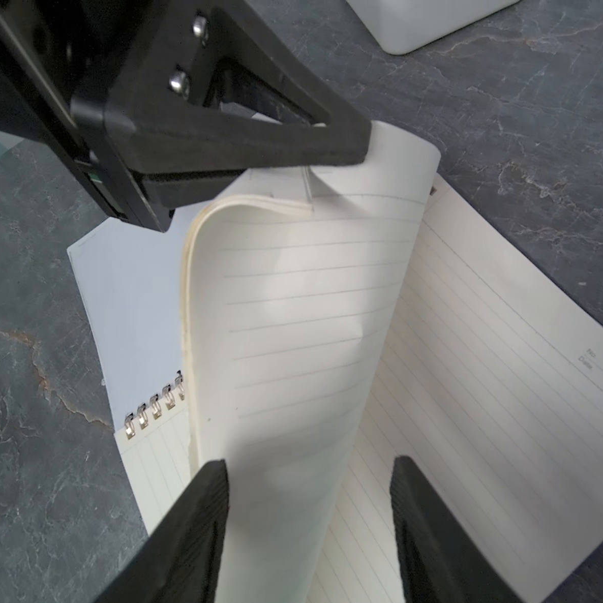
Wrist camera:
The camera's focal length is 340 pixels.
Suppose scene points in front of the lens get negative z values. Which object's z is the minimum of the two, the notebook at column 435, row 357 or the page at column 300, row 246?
The notebook
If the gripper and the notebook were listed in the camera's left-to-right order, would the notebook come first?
No
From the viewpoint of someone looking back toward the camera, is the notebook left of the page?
Yes
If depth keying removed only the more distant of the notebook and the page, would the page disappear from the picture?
No
